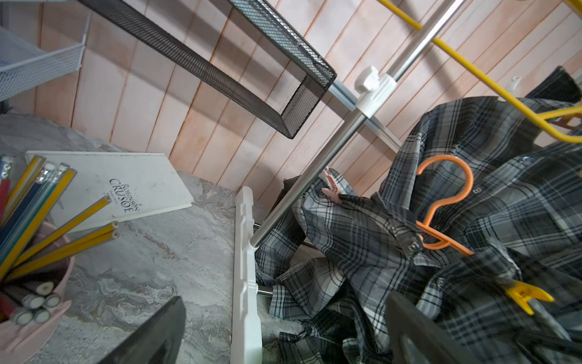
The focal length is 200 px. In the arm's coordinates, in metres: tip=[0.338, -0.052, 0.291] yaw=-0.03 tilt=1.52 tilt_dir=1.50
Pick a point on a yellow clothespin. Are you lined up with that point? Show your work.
Yellow clothespin: pixel (522, 291)
Where the gripper would land if lowered vertically: below the picture
Error right in the picture: about 0.266 m
Error up in the picture: about 0.075 m
Picture right, in the arm's axes = (cos(yaw), sin(yaw)) = (cos(-0.03), sin(-0.03)) = (1.000, -0.030)
Picture up, in the arm's axes = (-sin(yaw), cos(yaw)) = (0.030, 1.000)
Move = error right * picture right + error up * picture up = 0.266 * (1.000, -0.030) + 0.075 * (0.030, 1.000) = (0.268, 0.067) m
New position = tip + move = (0.338, -0.052) + (0.268, 0.067) = (0.606, 0.015) m
Distance to move = sqrt(0.268^2 + 0.067^2) = 0.276 m
Lined up (within 0.02 m)? 0.276 >= 0.02, so no
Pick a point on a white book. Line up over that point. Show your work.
White book: pixel (140, 180)
Where the gripper would land if lowered vertically: below the picture
Error right in the picture: about -0.179 m
Error up in the picture: about 0.299 m
Picture right, in the arm's axes = (cos(yaw), sin(yaw)) = (cos(-0.03), sin(-0.03)) = (1.000, -0.030)
Picture up, in the arm's axes = (-sin(yaw), cos(yaw)) = (0.030, 1.000)
Move = error right * picture right + error up * picture up = -0.179 * (1.000, -0.030) + 0.299 * (0.030, 1.000) = (-0.170, 0.304) m
New position = tip + move = (0.338, -0.052) + (-0.170, 0.304) = (0.168, 0.252) m
Distance to move = sqrt((-0.170)^2 + 0.304^2) = 0.348 m
Lined up to begin with (within 0.02 m)? 0.348 >= 0.02, so no
